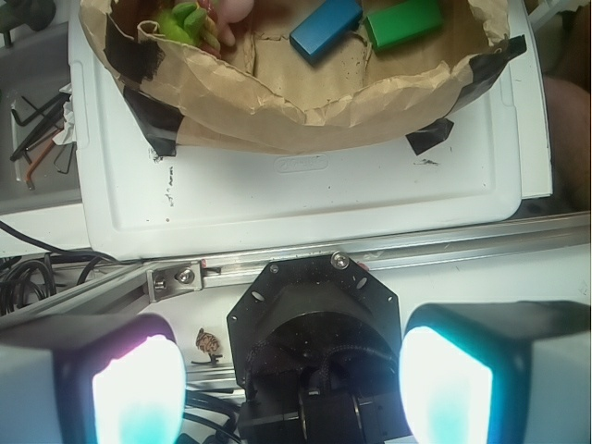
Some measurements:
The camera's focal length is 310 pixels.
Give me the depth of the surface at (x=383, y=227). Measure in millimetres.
Estimated at 280 mm.

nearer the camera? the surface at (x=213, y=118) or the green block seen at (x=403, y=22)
The surface at (x=213, y=118), I think.

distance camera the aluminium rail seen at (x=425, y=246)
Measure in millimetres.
The aluminium rail seen at (x=425, y=246) sits about 278 mm away.

